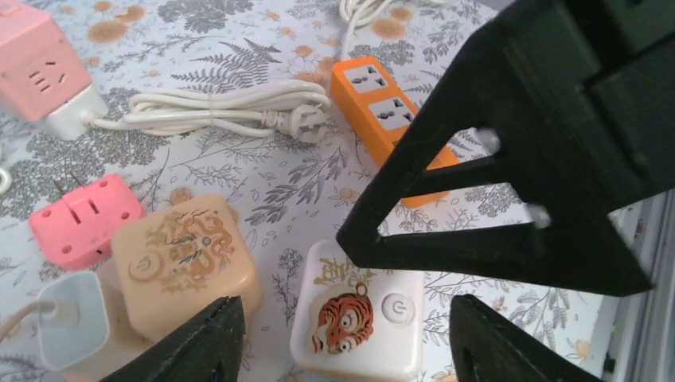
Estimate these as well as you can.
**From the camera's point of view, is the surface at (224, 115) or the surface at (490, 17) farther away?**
The surface at (490, 17) is more distant.

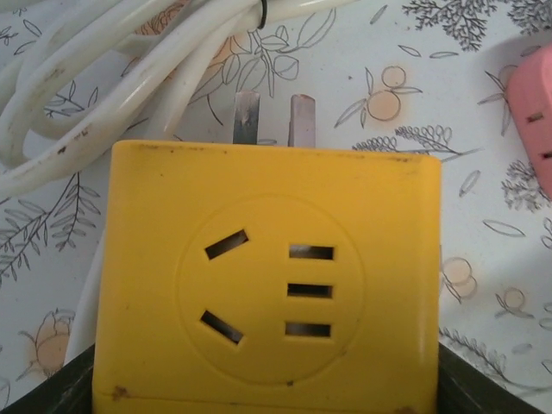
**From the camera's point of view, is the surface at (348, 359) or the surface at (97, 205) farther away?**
The surface at (97, 205) is more distant.

